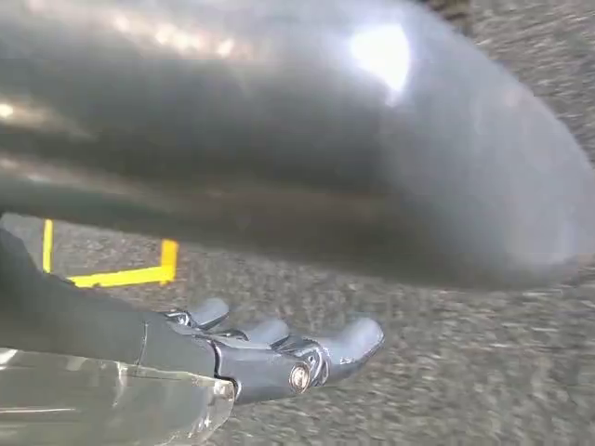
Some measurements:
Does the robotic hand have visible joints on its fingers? Yes, it does.
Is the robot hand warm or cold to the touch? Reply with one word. Unknown
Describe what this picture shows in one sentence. A close-up of a grey robotic hand with jointed fingers above a speckled grey floor, with a yellow marking on the left.
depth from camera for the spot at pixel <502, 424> around 27.4 centimetres
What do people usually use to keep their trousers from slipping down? A belt
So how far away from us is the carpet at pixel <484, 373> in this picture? around 28.2 centimetres
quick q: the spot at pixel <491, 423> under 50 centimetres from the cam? yes
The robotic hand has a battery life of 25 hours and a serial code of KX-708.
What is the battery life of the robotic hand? The robotic hand has a battery life of 25 hours.
